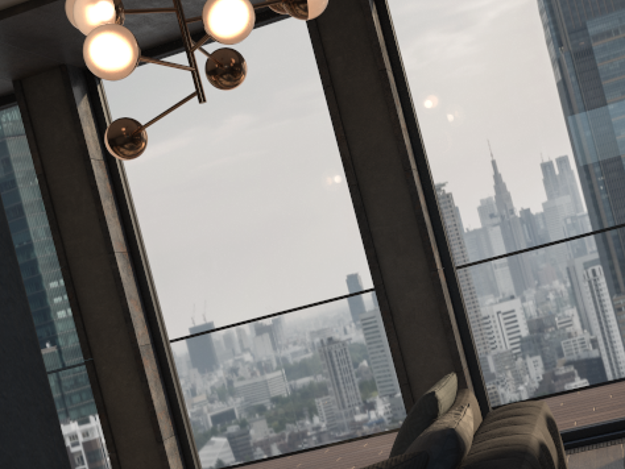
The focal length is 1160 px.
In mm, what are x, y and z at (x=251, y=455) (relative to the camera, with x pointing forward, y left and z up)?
(7298, 389, -1400)

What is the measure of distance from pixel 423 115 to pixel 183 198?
1.60 metres

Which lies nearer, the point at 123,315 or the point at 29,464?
the point at 29,464

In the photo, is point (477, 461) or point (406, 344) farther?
point (406, 344)

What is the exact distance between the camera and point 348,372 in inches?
281

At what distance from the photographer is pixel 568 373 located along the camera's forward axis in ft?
22.4

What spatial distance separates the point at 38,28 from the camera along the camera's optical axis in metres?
6.40

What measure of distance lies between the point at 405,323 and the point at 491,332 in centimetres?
55

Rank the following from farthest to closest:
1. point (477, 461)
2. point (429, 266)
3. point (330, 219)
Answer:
point (330, 219)
point (429, 266)
point (477, 461)

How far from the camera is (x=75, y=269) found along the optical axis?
7289 millimetres

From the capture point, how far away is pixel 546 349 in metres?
6.86

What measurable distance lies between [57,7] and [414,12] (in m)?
2.15

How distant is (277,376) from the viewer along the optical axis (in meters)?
7.26

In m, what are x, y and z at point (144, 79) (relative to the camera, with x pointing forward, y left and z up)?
(7.46, 1.07, 0.98)

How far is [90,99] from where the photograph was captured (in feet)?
24.6

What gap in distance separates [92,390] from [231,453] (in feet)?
3.15

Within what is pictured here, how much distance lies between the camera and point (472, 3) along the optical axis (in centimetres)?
697

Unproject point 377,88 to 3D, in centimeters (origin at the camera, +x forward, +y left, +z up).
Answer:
(683, -38, 84)

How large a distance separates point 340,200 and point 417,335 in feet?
3.22

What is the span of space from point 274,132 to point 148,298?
133cm

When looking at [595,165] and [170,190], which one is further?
[170,190]

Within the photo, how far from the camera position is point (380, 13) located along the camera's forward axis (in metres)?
7.06

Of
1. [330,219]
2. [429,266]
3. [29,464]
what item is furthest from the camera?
[330,219]
